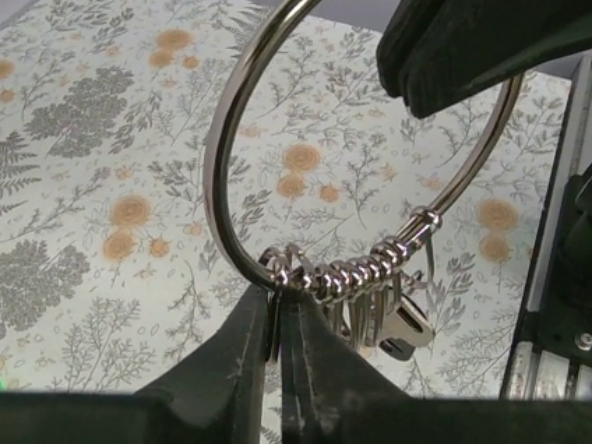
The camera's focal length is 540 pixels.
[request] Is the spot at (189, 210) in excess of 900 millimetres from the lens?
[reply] no
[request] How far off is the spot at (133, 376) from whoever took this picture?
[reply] roughly 429 millimetres
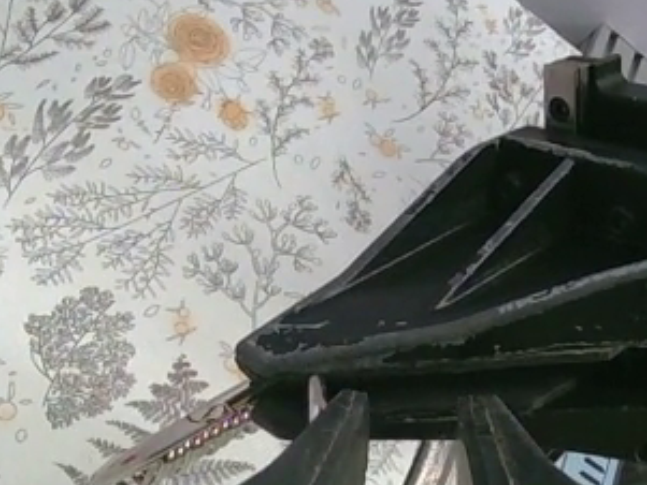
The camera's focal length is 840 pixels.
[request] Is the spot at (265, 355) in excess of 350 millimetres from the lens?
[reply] no
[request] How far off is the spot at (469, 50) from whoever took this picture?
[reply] roughly 654 millimetres
